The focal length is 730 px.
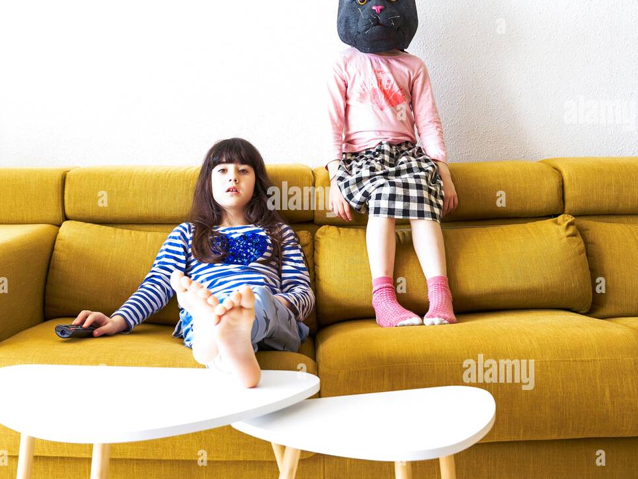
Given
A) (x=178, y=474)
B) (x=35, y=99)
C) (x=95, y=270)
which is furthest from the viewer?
(x=35, y=99)

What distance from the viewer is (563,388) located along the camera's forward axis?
1.54m

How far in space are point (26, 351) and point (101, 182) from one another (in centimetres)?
68

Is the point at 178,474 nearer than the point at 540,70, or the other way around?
the point at 178,474

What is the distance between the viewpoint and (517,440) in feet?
5.13

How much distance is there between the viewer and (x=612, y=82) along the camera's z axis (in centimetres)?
249

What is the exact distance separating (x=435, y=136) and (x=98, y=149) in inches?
43.8

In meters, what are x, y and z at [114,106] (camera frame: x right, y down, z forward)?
(-0.68, -0.44, 2.41)

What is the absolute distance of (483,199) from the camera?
7.05ft

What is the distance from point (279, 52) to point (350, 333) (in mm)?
1120

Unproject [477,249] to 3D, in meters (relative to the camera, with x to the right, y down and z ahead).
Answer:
(0.44, 0.03, 2.02)

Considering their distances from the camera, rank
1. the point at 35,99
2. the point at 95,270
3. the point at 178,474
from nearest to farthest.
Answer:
the point at 178,474 < the point at 95,270 < the point at 35,99

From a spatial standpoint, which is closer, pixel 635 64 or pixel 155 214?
pixel 155 214

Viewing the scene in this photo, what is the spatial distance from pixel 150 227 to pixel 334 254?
21.3 inches

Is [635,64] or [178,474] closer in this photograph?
[178,474]

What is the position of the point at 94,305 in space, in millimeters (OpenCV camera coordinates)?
(-597, 177, 1924)

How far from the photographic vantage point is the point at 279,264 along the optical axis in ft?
6.29

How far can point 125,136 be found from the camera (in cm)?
242

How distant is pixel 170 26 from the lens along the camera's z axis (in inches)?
94.2

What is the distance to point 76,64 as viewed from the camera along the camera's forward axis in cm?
239

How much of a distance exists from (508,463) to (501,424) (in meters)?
0.11

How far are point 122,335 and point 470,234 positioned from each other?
99 cm

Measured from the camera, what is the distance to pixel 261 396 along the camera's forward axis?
1107 millimetres
